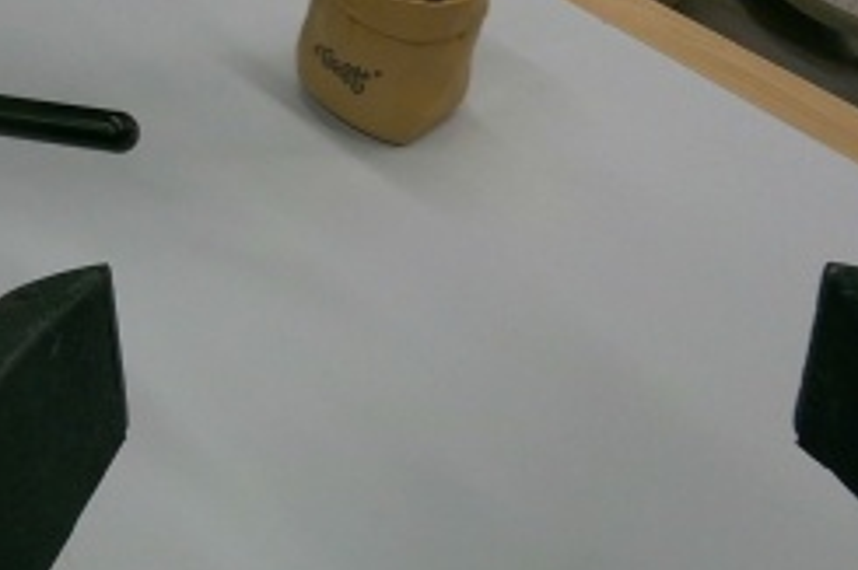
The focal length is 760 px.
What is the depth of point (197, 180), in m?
0.329
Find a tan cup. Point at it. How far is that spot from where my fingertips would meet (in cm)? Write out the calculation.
Where the fingertips would meet: at (450, 291), depth ≈ 11.2 cm
Tan cup: at (383, 40), depth ≈ 32.2 cm
Ahead = object depth − fingertip depth = 32.2 − 11.2 = 21.0 cm
Right of the fingertips ≈ -1.2 cm
Down from the fingertips ≈ -9.4 cm
Straight-line distance = √(ahead² + right² + down²) = √(21.0² + (-1.2)² + (-9.4)²) = 23.0 cm
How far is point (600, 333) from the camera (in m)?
0.304
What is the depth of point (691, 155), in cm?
39.2
